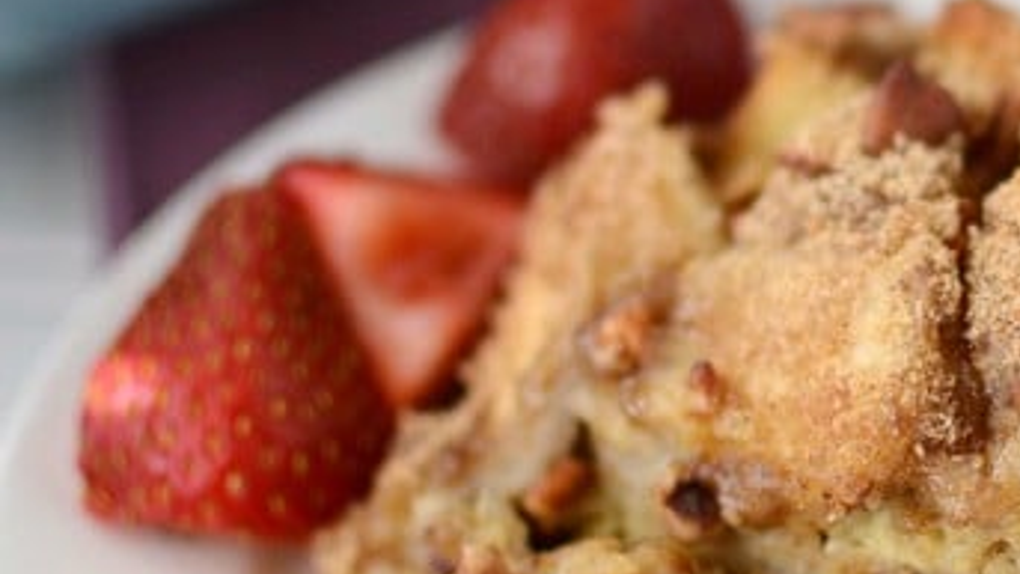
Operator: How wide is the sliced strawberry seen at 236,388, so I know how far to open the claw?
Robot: Roughly 33 millimetres
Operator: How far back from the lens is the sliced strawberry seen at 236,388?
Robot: Roughly 468 millimetres
